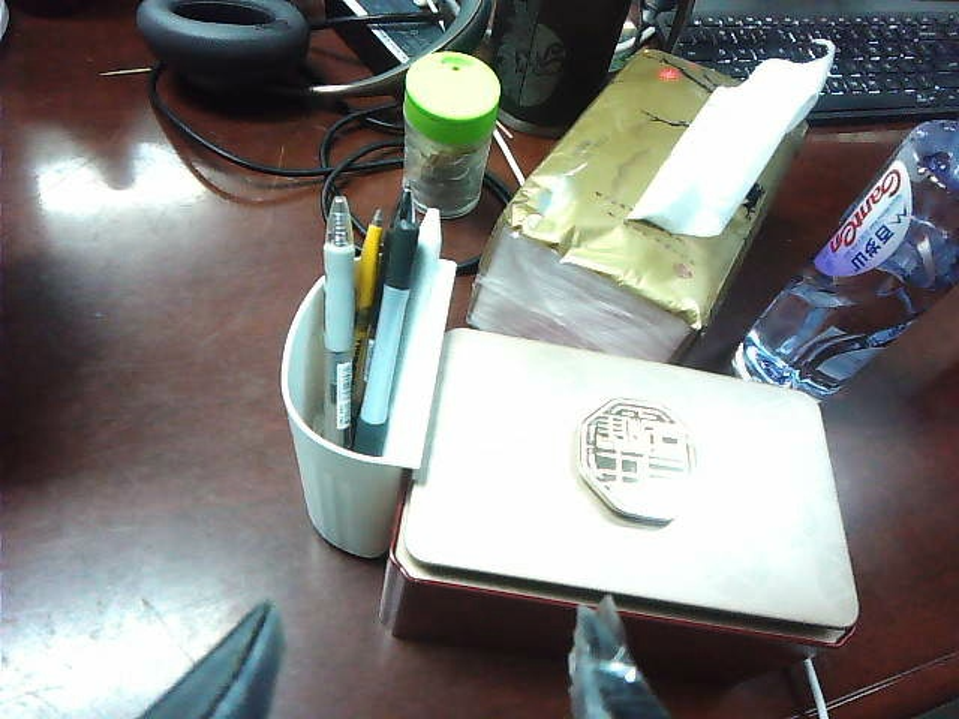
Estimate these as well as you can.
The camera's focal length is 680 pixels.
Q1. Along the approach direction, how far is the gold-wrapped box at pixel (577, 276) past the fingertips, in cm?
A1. About 21.7 centimeters

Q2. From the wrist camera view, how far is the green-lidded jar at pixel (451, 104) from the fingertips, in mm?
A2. About 308 millimeters

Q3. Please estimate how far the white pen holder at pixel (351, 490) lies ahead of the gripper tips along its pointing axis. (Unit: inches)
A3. About 4.5 inches

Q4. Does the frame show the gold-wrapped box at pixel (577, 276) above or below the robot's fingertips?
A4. Above

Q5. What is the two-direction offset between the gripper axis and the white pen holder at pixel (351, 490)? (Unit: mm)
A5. Left: 41 millimeters, down: 81 millimeters

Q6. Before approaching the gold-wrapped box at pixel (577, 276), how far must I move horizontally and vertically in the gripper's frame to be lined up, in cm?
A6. Right: 4.4 centimeters, down: 4.6 centimeters

